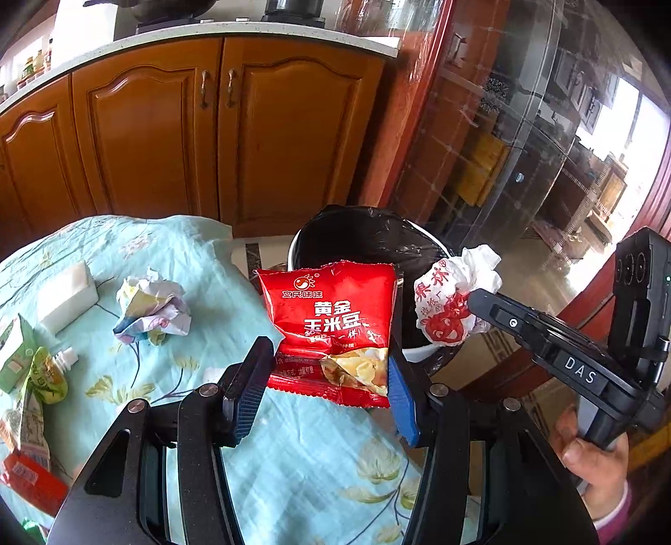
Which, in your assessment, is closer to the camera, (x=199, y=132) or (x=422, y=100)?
(x=422, y=100)

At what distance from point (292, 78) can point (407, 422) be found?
0.745 m

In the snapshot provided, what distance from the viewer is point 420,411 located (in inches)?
2.66

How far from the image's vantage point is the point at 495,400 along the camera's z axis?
396 millimetres

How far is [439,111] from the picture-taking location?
0.497 metres

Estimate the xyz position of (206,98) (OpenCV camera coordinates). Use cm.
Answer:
(-30.2, -45.8, 50.4)

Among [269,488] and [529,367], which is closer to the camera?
[269,488]

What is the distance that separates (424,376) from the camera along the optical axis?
83 mm

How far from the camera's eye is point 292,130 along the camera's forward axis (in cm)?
66.3

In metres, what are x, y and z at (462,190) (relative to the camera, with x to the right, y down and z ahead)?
(0.615, -0.372, 0.981)

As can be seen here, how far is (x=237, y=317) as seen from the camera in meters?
0.225

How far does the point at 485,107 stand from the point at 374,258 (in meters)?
0.923

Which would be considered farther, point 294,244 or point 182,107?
point 182,107

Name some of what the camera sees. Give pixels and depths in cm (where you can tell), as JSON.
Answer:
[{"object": "white block", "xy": [67, 298]}, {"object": "bin", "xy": [424, 247], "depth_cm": 32.7}, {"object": "paper ball", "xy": [151, 306], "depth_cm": 17.4}, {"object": "red snack bag", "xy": [336, 319], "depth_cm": 11.5}, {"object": "cloth", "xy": [176, 252], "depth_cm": 26.3}]

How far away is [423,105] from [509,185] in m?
0.638

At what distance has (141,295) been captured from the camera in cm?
16.8

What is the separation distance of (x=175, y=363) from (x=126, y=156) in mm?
702

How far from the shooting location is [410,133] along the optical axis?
594 millimetres
